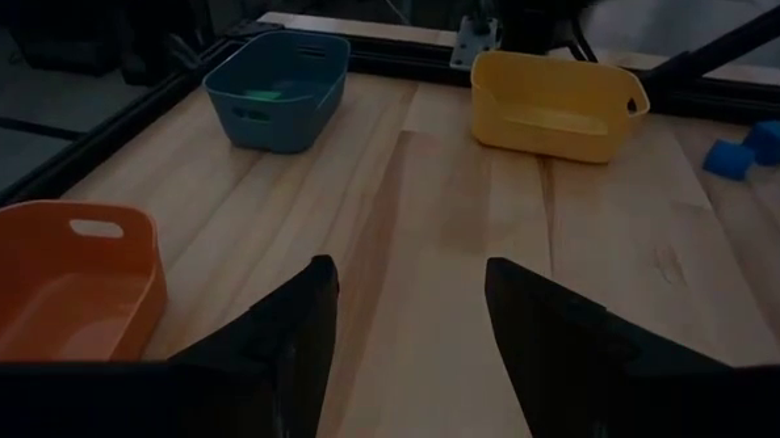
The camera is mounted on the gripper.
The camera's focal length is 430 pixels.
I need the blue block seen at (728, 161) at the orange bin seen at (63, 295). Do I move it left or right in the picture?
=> left
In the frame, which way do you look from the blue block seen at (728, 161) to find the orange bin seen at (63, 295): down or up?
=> down
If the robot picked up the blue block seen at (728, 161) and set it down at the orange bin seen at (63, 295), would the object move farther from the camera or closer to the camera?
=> closer
